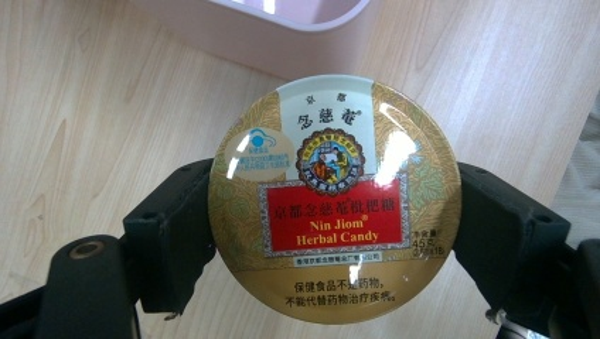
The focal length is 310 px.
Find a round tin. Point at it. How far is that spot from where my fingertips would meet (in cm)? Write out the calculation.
Where the fingertips would meet: pixel (326, 190), depth ≈ 11.4 cm
Round tin: pixel (334, 198), depth ≈ 8.2 cm
Forward = object depth - fingertip depth = 8.2 - 11.4 = -3.2 cm
Right of the fingertips ≈ 0.0 cm
Down from the fingertips ≈ 0.0 cm
Total distance = sqrt(forward^2 + right^2 + down^2) = sqrt((-3.2)^2 + 0.0^2 + 0.0^2) = 3.2 cm
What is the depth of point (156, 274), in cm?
6.7
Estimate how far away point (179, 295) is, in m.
0.07
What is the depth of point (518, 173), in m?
0.23
